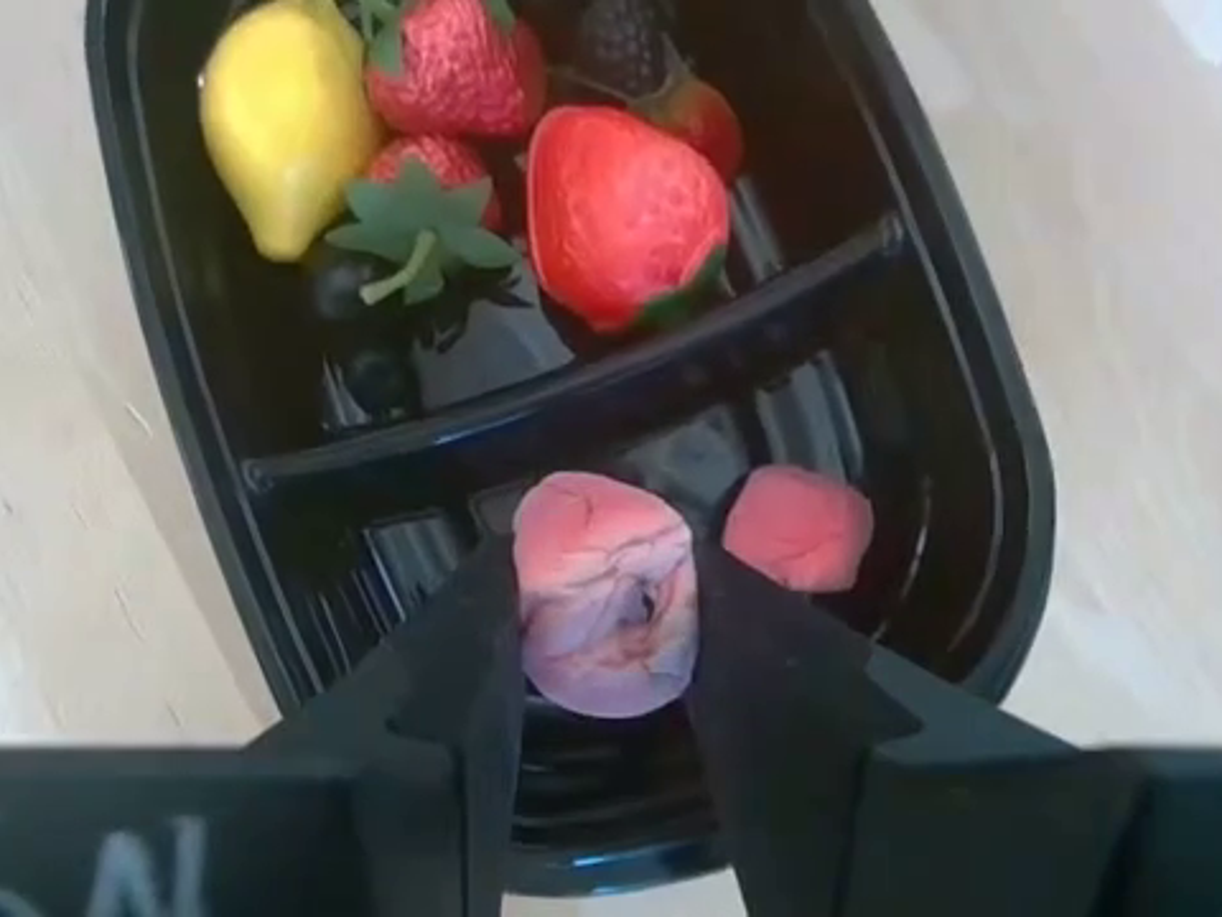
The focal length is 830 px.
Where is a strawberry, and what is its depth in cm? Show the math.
Position in the image: (627, 189)
Edge pixels: (628, 115), (628, 327)
Span in the image = 327 - 115 = 212 px
True span ≈ 4.5 cm
Depth = focal length × true span / span in the image = 830 × 4.5 / 212 = 17.6 cm
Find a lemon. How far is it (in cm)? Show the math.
Position in the image: (294, 128)
Edge pixels: (207, 147), (371, 112)
Span in the image = √((371 - 207)² + (147 - 112)²) = 168 px
True span ≈ 3.9 cm
Depth = focal length × true span / span in the image = 830 × 3.9 / 168 = 19.3 cm
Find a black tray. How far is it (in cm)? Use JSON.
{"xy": [841, 373], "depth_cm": 18.8}
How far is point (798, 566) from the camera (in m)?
0.18
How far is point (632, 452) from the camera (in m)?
0.20
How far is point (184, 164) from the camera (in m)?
0.19
